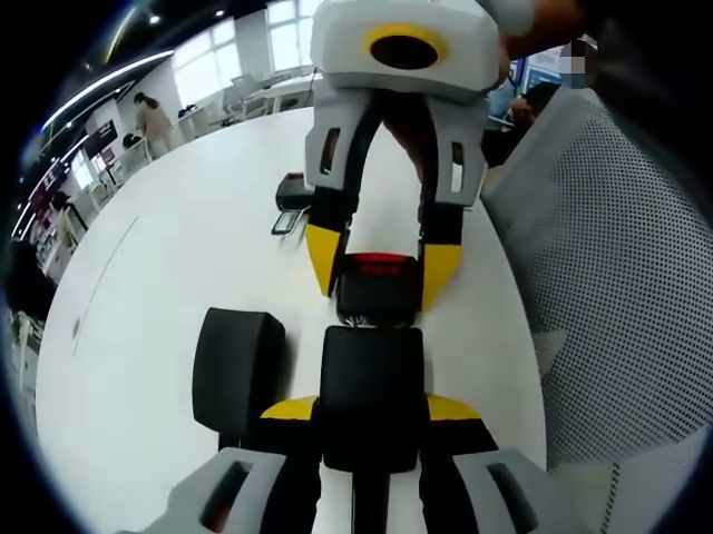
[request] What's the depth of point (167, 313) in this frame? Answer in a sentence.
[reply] The distance between the lens and point (167, 313) is 16.2 centimeters.
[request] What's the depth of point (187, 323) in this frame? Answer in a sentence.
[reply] The distance between the lens and point (187, 323) is 15.7 centimeters.
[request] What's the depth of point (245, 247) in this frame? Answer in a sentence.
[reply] The distance between the lens and point (245, 247) is 20.1 centimeters.
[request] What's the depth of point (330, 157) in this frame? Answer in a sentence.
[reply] The distance between the lens and point (330, 157) is 12.8 centimeters.
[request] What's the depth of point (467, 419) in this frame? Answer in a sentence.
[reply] The distance between the lens and point (467, 419) is 7.6 centimeters.
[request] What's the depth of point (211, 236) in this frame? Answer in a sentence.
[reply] The distance between the lens and point (211, 236) is 21.3 centimeters.
